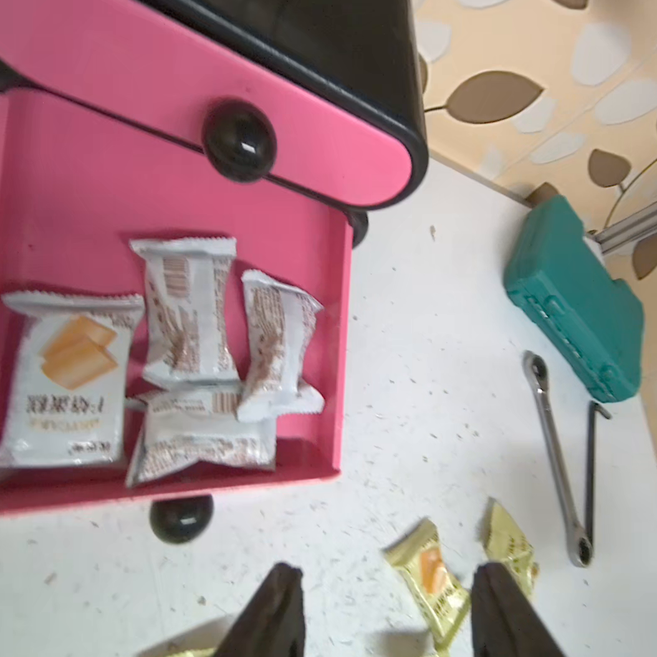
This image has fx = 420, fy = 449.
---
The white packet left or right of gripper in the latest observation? Left.
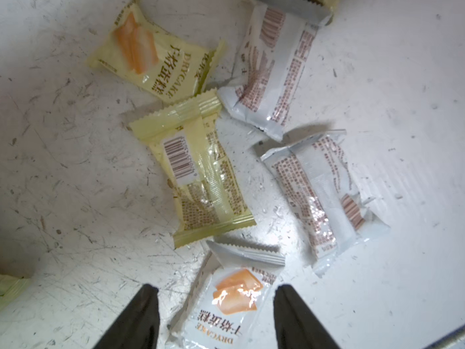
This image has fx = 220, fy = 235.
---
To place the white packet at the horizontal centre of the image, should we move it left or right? Left.
